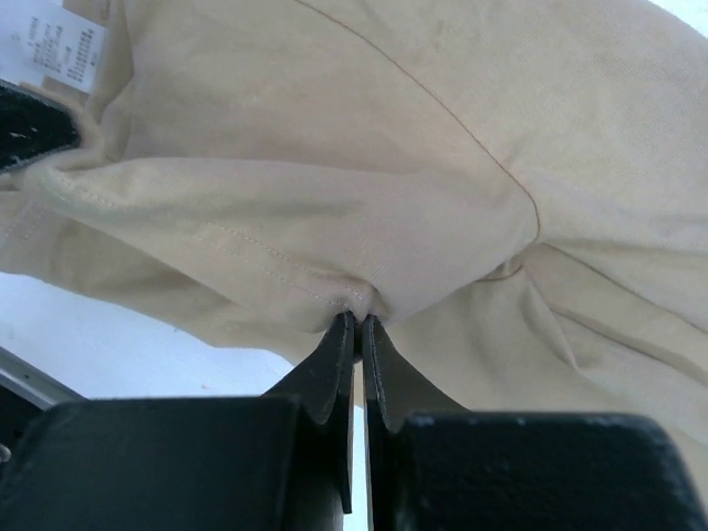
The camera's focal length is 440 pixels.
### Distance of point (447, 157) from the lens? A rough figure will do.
Its depth is about 19 cm.

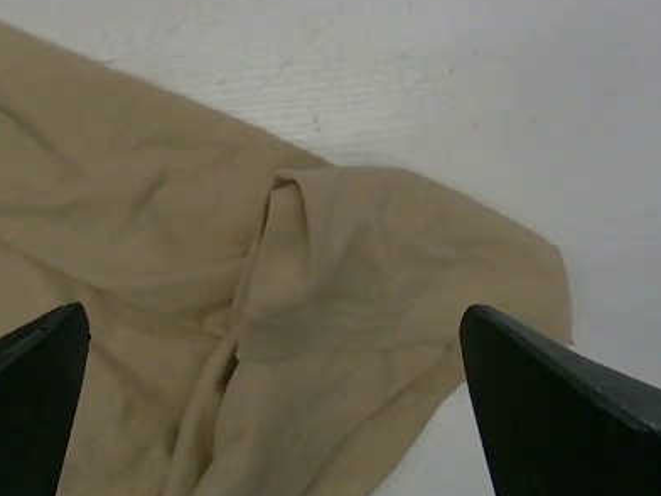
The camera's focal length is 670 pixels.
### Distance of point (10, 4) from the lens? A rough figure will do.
Its depth is about 28 cm.

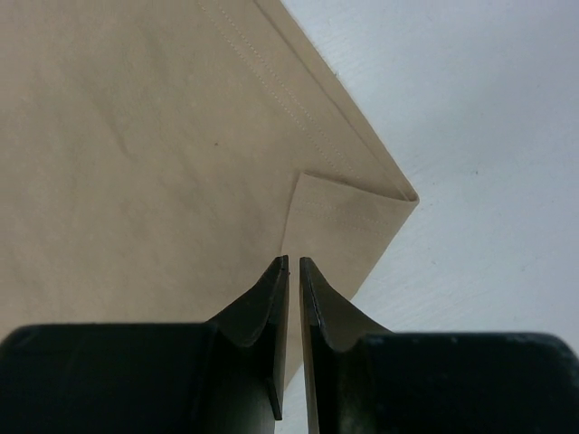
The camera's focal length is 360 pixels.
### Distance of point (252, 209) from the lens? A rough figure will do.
Its depth is about 20 cm.

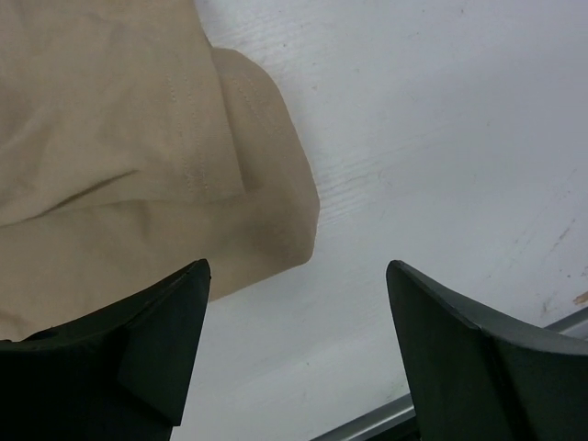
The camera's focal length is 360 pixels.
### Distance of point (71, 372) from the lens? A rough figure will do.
Its depth is about 6 cm.

